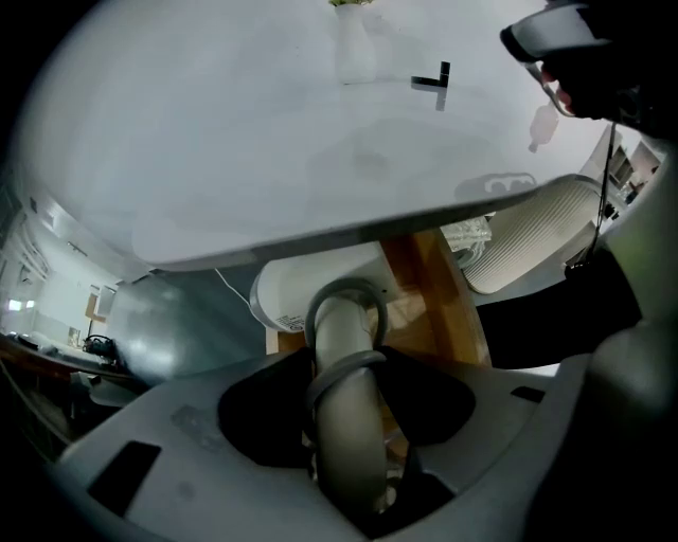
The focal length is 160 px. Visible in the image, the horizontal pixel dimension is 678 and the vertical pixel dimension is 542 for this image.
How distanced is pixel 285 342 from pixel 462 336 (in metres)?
0.20

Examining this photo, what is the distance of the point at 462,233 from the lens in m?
0.40

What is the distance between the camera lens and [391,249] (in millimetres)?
297

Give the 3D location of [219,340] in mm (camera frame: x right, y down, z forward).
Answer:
(-756, 431, 804)

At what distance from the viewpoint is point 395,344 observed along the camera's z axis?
0.741 ft

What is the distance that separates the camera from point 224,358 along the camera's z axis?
755 mm

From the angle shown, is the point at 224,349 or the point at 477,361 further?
the point at 224,349

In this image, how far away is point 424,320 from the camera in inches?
9.11

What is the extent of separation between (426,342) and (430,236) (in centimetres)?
15.7

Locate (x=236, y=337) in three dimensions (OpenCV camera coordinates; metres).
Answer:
(-0.620, 0.392, 0.806)

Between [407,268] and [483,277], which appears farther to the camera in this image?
[483,277]

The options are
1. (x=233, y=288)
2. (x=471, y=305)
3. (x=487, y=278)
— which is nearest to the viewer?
(x=471, y=305)

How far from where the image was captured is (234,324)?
841mm

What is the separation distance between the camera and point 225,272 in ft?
3.32

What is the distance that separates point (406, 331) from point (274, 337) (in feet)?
0.62

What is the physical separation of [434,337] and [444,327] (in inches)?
1.53

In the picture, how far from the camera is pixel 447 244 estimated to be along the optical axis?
176 millimetres

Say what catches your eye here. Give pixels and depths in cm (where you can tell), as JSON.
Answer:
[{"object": "hair dryer", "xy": [577, 32]}, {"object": "wooden drawer", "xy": [439, 296], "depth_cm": 19.4}]
